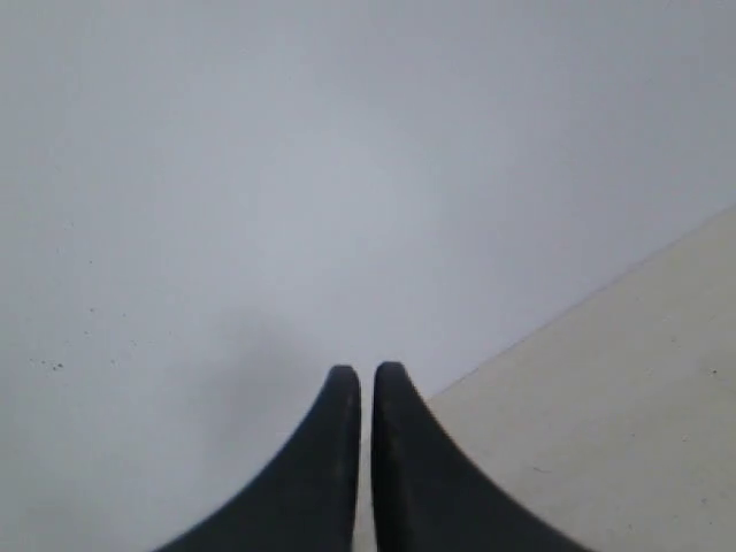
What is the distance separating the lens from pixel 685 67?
60.0cm

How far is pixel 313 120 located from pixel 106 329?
1.152 feet

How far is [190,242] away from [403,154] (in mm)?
261

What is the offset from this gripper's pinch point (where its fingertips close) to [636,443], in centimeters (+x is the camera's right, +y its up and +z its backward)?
(20.8, -11.6, -31.8)

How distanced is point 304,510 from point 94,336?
27.38 inches

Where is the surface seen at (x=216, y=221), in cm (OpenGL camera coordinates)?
(-16.9, 3.2, -64.2)

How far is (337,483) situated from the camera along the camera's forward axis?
0.073 m

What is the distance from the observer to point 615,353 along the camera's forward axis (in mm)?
552

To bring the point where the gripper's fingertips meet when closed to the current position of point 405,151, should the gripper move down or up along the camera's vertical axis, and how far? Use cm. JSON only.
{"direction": "up", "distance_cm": 14.0}

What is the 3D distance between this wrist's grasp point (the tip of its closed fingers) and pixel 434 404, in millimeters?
614

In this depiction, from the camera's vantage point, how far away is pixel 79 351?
688 millimetres

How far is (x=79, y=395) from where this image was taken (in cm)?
70.4

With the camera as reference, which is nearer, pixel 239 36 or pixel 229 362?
pixel 239 36

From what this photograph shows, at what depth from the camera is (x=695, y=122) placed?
2.019 ft

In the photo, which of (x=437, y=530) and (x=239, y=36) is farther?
(x=239, y=36)

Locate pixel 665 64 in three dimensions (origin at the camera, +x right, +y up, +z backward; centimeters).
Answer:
(31.3, 19.4, -59.9)

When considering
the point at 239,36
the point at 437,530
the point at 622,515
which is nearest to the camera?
the point at 437,530

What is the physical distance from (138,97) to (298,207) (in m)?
0.203

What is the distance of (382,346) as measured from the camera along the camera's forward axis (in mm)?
687

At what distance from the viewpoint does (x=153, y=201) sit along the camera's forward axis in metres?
0.636

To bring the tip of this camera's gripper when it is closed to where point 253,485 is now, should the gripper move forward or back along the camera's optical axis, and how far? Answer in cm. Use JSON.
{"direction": "back", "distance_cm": 4.6}

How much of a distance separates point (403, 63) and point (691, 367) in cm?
39.1

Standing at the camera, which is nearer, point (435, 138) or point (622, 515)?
point (622, 515)

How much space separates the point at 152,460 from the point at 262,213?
14.14 inches

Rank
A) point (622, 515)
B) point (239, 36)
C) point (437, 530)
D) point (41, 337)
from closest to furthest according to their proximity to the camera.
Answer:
point (437, 530), point (622, 515), point (239, 36), point (41, 337)

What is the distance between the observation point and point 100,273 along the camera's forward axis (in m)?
0.659

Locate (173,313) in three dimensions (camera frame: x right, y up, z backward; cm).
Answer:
(-22.8, -7.5, -67.4)
